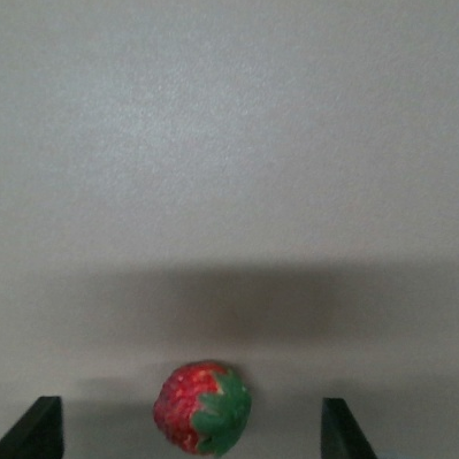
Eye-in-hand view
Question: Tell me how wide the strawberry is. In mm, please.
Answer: The strawberry: about 32 mm.

